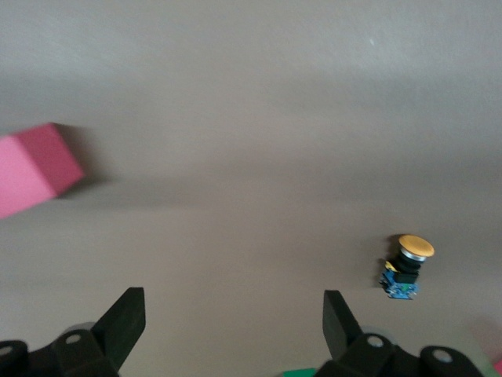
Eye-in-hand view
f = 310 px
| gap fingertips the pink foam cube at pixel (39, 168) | 8.3 in |
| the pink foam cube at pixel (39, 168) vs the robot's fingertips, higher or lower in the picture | higher |
